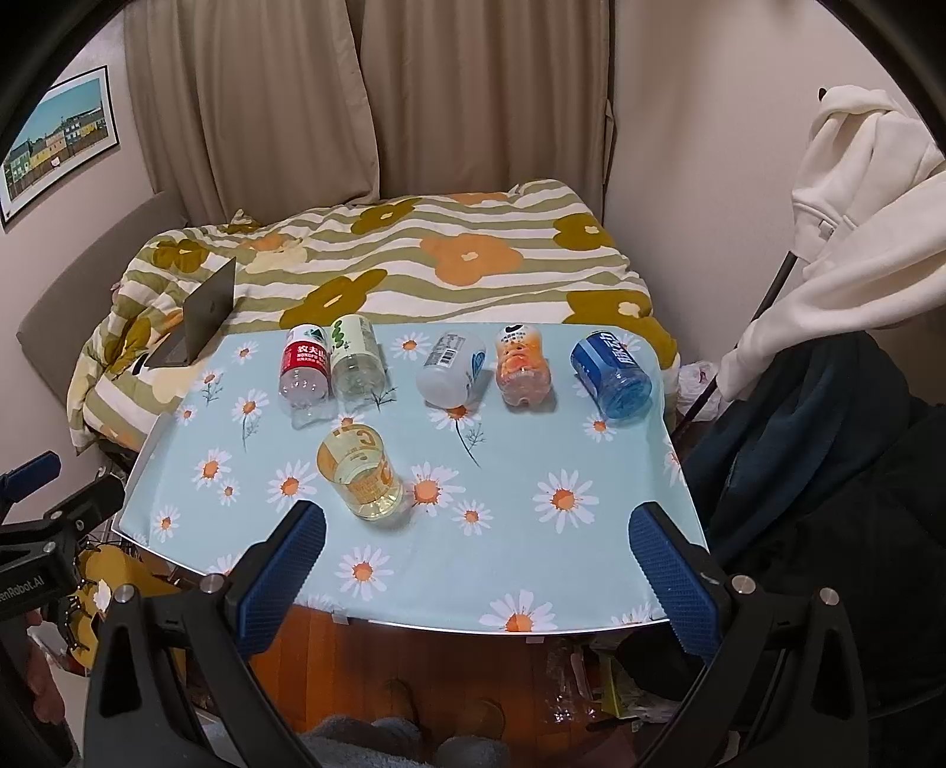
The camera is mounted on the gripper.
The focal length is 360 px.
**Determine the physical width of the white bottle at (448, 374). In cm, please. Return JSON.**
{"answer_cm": 5.5}

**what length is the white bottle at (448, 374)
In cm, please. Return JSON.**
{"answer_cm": 9.2}

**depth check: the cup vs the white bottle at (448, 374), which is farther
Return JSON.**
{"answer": "white bottle"}

